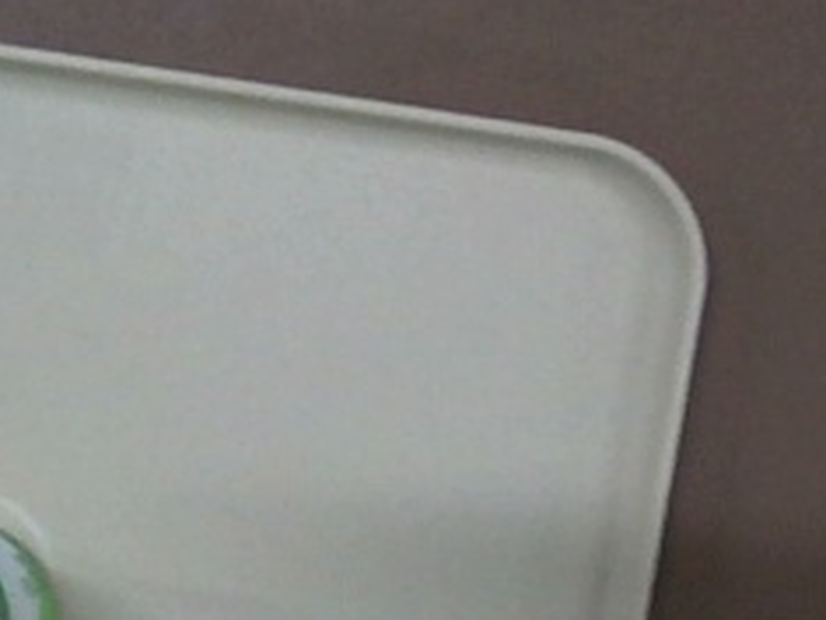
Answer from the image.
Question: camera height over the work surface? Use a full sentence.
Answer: The lens's height over the work surface is 0.351 m.

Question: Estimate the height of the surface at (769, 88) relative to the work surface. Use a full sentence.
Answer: The surface at (769, 88) is 0.000 m above the work surface.

